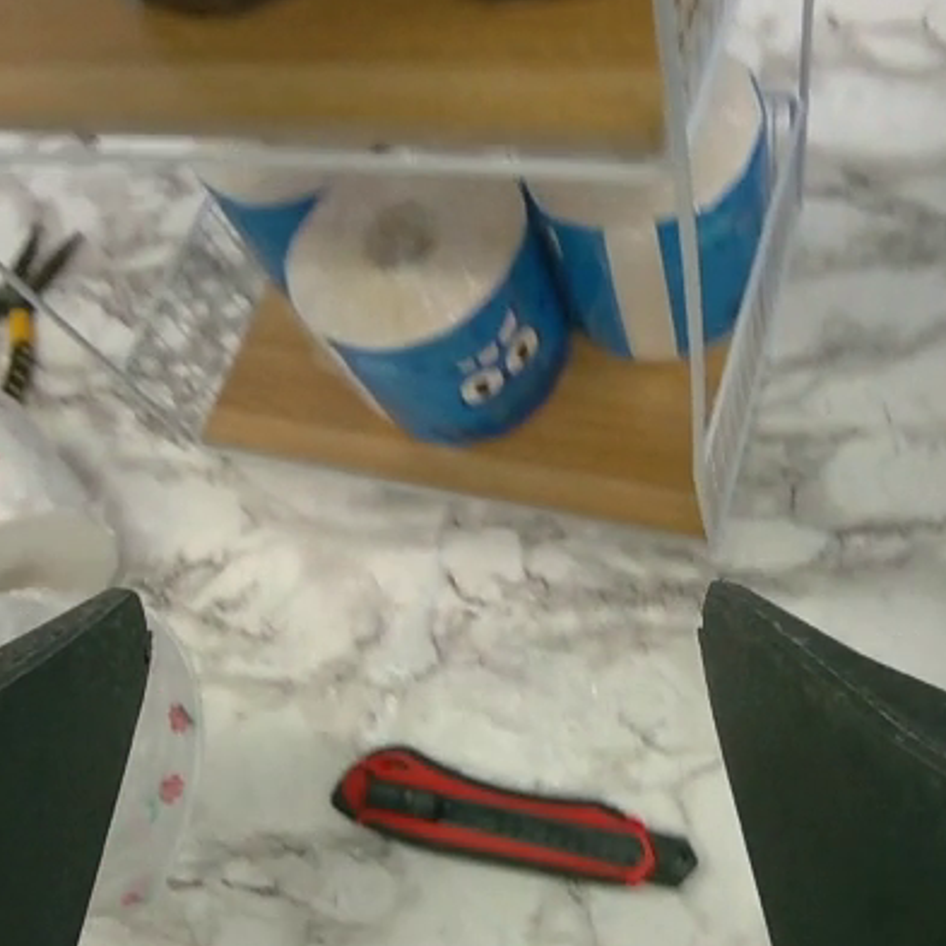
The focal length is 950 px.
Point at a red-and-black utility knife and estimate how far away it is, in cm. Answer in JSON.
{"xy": [395, 793], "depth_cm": 41.8}
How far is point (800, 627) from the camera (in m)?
0.120
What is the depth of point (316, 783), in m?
0.451
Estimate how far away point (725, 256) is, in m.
0.405
